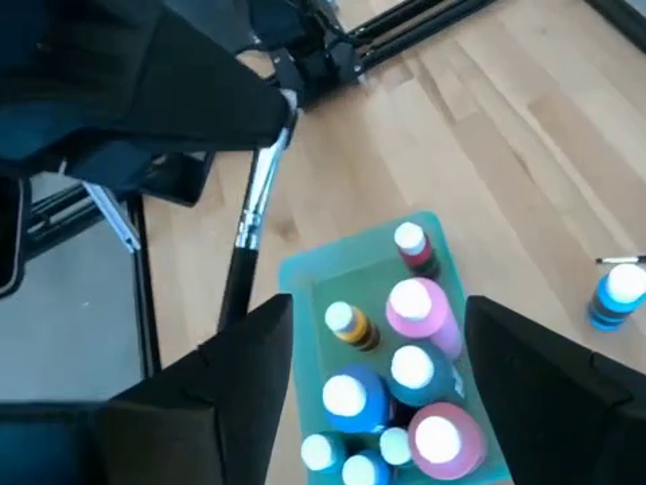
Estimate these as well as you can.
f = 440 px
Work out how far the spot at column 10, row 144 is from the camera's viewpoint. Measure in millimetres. Approximately 112mm
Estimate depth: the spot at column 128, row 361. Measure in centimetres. Approximately 63.2cm
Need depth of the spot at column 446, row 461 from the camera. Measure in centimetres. Approximately 28.3cm
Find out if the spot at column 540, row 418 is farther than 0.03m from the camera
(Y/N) Y
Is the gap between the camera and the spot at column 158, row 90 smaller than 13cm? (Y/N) Y
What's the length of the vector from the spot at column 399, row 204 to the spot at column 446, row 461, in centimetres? Approximately 32.6cm
